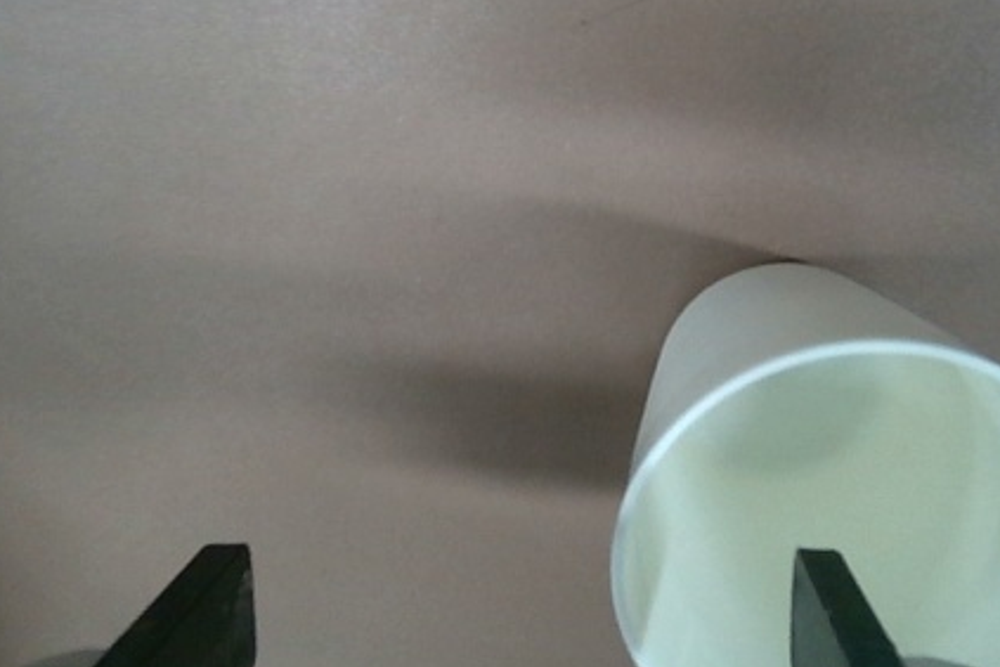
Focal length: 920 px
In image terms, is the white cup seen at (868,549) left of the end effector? No
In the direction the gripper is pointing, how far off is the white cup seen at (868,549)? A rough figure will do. 3cm
